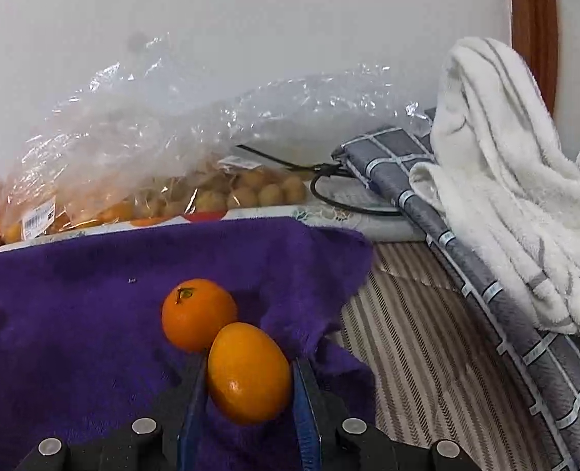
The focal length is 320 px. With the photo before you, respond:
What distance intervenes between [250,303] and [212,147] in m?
0.142

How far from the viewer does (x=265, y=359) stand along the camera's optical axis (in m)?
0.102

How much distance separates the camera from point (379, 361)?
166 millimetres

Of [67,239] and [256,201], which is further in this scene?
[256,201]

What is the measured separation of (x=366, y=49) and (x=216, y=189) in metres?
0.220

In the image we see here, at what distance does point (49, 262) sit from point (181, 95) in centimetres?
18.7

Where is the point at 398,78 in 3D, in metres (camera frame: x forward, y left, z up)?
(0.299, -0.120, 0.173)

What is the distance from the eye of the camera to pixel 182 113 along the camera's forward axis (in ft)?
0.872

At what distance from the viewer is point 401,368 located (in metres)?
0.161

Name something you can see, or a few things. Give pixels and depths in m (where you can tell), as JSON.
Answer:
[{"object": "kumquat", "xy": [249, 373], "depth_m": 0.097}, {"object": "white towel", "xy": [524, 223]}, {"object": "bags", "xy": [151, 142], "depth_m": 0.270}, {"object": "grey cloth", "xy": [524, 341]}]

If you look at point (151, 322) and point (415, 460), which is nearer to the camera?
point (415, 460)

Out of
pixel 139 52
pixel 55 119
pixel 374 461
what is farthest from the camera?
pixel 55 119

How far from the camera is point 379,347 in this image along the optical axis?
17.4cm

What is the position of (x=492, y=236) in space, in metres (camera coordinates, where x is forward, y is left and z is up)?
(0.160, -0.121, 0.005)

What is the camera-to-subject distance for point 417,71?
300mm

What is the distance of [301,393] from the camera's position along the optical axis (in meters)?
0.093

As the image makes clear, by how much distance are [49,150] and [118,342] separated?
253mm

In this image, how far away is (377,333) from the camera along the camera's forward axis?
18.3 centimetres
